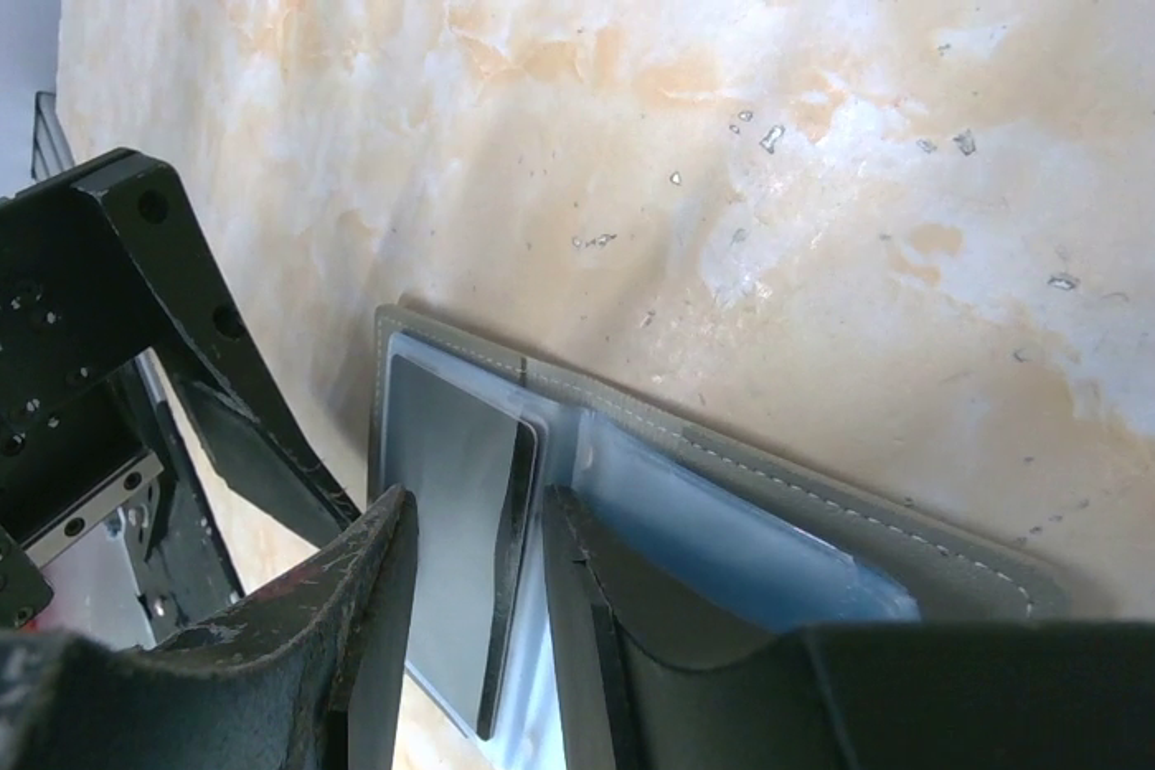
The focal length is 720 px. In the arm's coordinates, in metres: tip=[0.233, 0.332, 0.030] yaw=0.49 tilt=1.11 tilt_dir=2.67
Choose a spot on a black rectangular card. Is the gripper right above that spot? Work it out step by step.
Black rectangular card: pixel (454, 493)
Where the gripper would land: (521, 492)
Gap right in the image: about -0.025 m
Gap up in the image: about -0.004 m
Image right, in the arm's axes = (cos(yaw), sin(yaw)) = (cos(0.49), sin(0.49)) = (0.882, 0.471)
Image up, in the arm's axes = (-sin(yaw), cos(yaw)) = (-0.471, 0.882)
Move = gap right * image right + gap up * image up = -0.025 * (0.882, 0.471) + (-0.004) * (-0.471, 0.882) = (-0.020, -0.015) m
Goal = tip + move = (0.233, 0.332) + (-0.020, -0.015) = (0.213, 0.317) m
Distance to move = sqrt((-0.020)^2 + (-0.015)^2) = 0.025 m
Lined up (within 0.02 m)? 0.025 >= 0.02, so no
